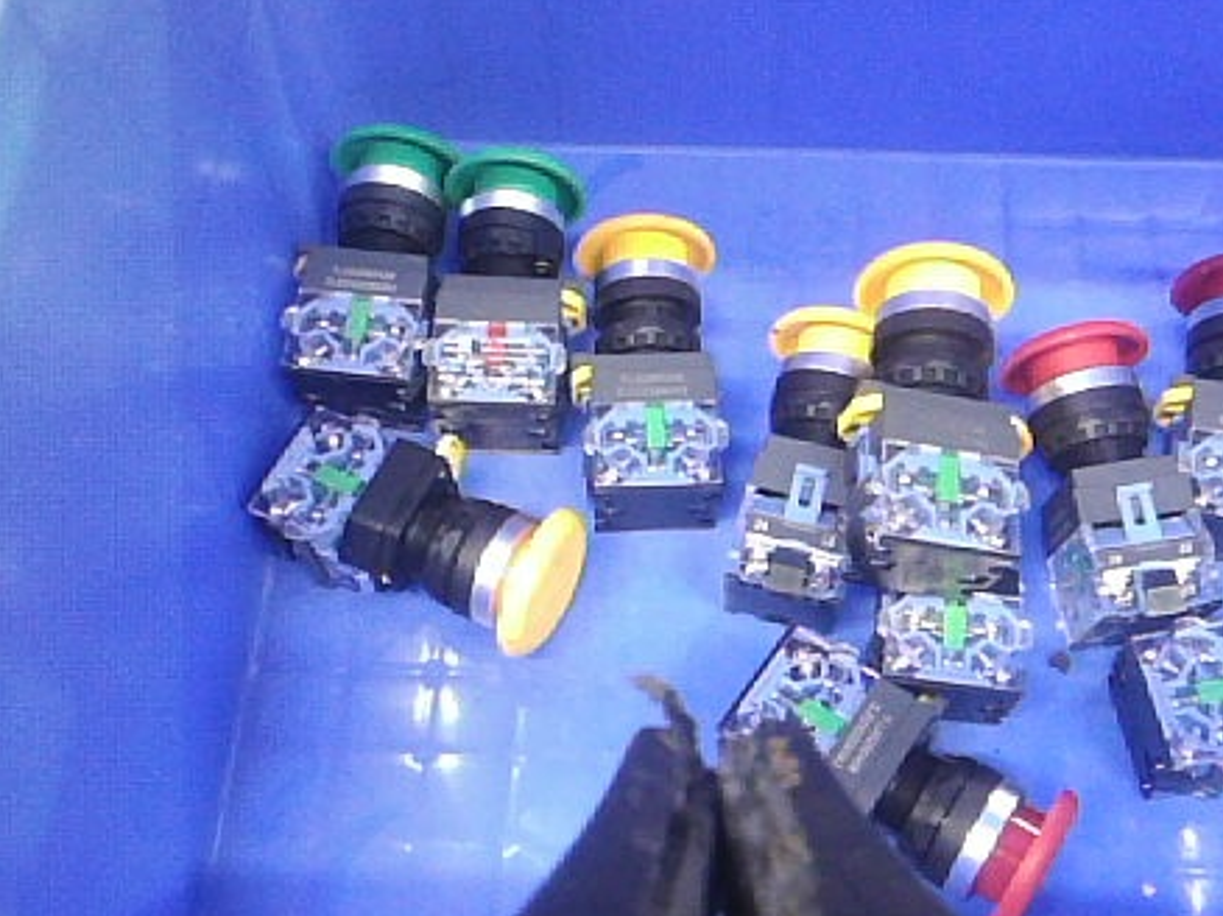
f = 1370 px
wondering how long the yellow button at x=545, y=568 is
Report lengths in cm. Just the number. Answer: 3.8
